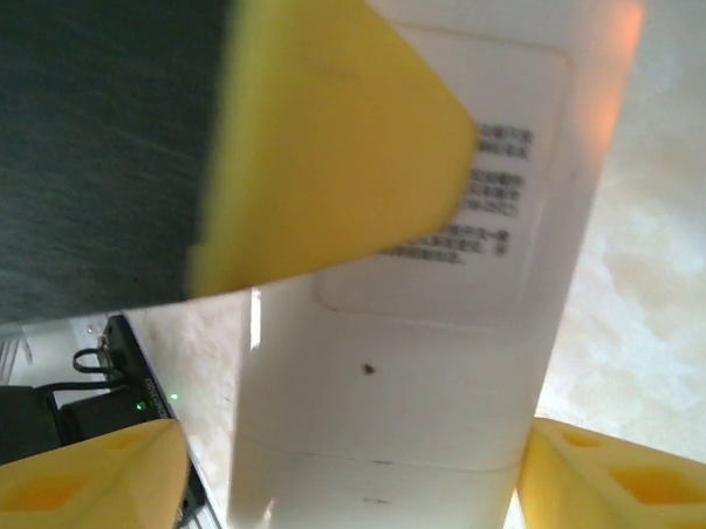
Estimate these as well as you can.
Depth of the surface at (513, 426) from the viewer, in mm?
77 millimetres
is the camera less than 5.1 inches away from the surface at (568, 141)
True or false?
true
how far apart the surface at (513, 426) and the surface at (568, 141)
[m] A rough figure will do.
0.05 metres
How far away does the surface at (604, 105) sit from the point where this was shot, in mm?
61 millimetres
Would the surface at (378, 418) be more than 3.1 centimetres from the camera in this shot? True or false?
true
